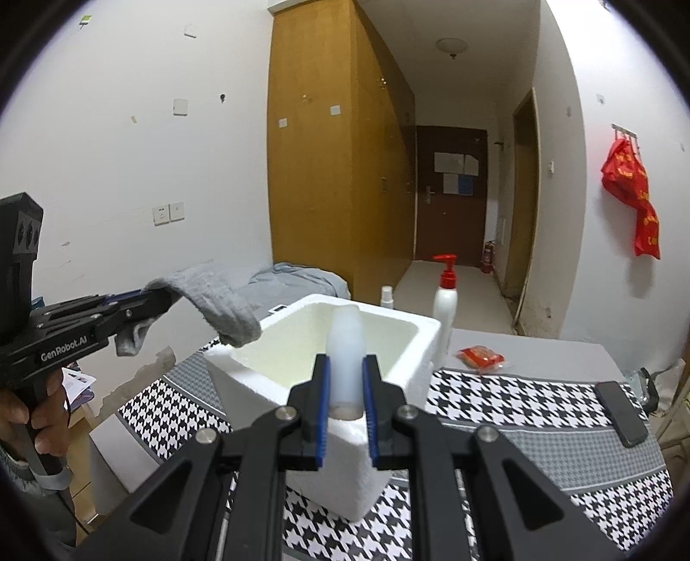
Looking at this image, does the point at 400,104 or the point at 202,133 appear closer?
the point at 202,133

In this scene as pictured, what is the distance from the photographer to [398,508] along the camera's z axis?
0.210 m

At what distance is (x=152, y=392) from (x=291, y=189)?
143.5 centimetres

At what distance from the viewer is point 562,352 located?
0.432 m

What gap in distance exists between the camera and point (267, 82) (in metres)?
1.294

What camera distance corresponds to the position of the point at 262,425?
69 millimetres

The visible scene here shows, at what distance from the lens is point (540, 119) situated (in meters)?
1.217

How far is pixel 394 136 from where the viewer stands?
2133 mm

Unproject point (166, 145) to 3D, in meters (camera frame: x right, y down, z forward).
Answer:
(-0.809, -0.672, 0.850)

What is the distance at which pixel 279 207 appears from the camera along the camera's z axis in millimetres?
1612

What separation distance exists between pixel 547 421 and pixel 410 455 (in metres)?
0.394

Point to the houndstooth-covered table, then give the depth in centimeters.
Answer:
[518,401], 33.4 centimeters

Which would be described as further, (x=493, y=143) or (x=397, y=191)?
(x=493, y=143)

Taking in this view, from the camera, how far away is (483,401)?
35.3 centimetres

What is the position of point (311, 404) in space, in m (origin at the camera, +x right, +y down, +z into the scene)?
(-0.011, 0.036, 0.081)

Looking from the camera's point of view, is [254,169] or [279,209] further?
[279,209]

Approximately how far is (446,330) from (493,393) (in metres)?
0.138

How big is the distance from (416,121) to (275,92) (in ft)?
8.712
